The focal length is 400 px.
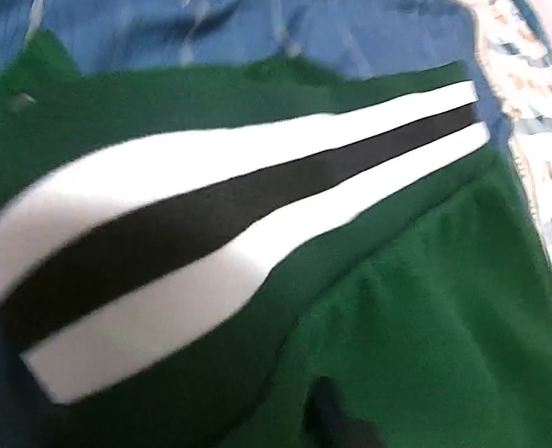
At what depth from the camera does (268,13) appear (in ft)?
0.692

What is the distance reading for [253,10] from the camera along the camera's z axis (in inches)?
8.06

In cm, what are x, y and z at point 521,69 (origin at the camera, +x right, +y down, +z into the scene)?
(45.3, -30.6, 59.0)

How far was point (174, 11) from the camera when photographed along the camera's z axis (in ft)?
0.556

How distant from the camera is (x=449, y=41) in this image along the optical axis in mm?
380

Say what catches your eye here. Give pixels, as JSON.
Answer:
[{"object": "garment", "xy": [409, 296]}]

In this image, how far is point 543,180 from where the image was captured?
1.587ft

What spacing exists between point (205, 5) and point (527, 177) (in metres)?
0.448

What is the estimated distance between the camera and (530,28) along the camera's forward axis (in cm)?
82.1

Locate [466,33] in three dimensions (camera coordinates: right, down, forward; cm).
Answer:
(25.2, -26.2, 43.7)

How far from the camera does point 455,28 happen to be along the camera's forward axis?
41.3 centimetres

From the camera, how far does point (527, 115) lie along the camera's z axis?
51.2 centimetres
